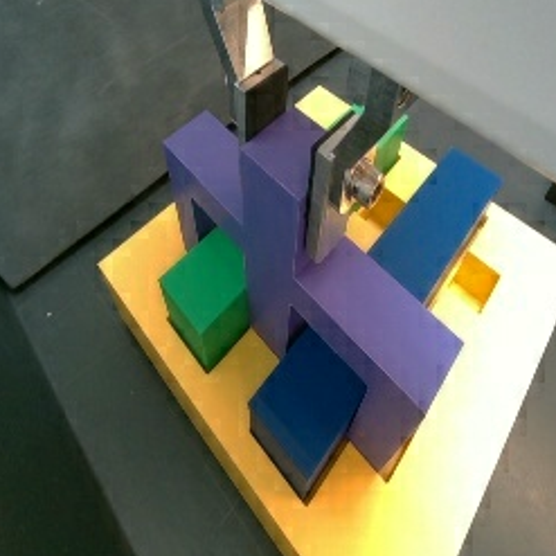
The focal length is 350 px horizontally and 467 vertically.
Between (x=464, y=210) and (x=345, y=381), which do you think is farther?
(x=464, y=210)

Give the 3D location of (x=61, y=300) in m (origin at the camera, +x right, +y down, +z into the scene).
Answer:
(-0.175, 0.014, 0.278)

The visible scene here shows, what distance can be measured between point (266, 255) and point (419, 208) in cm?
11.7

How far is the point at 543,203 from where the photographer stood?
1.133 feet

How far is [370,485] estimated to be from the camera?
171mm

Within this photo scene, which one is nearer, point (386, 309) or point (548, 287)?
point (386, 309)

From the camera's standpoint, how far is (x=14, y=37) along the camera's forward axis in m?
0.27

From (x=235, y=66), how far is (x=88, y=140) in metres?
0.23

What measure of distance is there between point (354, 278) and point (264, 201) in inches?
1.78

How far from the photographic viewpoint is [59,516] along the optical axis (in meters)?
0.17

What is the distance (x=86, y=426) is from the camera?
0.761 ft

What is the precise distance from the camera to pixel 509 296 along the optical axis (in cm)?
22.5

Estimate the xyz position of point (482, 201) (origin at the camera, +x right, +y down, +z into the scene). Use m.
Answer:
(0.129, -0.036, 0.225)

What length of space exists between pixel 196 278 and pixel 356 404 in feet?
0.31

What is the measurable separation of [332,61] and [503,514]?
409mm

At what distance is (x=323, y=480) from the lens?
17.7cm

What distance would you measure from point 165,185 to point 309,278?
24.1cm

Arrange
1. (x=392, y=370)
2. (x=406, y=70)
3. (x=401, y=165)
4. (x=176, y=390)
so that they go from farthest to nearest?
(x=401, y=165) → (x=176, y=390) → (x=392, y=370) → (x=406, y=70)

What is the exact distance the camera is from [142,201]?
1.091 feet

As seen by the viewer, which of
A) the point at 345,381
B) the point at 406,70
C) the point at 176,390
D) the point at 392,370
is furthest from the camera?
the point at 176,390

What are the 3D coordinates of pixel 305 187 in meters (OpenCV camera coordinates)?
(0.009, -0.024, 0.123)

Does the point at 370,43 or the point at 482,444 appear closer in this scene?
the point at 370,43

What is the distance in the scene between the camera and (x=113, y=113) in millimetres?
311
